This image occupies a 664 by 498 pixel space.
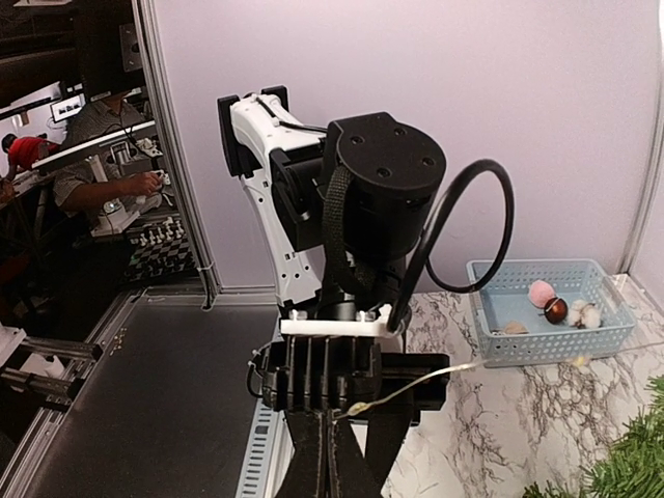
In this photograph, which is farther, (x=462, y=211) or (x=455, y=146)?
(x=462, y=211)

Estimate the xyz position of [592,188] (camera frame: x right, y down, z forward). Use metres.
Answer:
(0.589, -0.127, 0.620)

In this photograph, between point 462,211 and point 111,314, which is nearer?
point 462,211

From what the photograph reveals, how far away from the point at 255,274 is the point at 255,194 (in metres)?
0.34

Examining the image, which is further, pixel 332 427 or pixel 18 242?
pixel 18 242

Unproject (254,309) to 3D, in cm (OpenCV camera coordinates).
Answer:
(-14.3, 13.2, 73.3)

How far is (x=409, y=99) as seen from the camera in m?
0.57

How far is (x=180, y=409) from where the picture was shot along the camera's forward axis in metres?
0.52

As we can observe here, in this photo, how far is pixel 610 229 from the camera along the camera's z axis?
0.66 meters

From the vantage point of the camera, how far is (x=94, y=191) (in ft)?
3.23

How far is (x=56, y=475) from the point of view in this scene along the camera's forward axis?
38.5cm

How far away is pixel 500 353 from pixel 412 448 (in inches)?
8.12

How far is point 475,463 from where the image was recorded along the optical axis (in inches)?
15.30

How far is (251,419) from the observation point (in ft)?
1.64

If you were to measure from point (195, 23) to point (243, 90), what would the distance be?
158mm

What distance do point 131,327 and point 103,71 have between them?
0.58 metres

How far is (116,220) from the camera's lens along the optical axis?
1.14m
